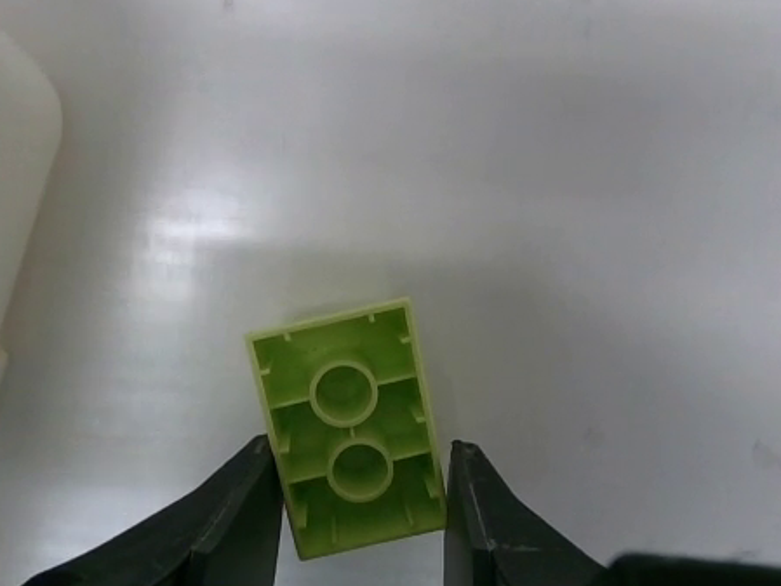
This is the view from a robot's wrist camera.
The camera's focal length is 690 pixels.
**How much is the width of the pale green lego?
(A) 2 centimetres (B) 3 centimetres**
(B)

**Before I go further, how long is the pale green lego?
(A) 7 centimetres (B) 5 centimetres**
(B)

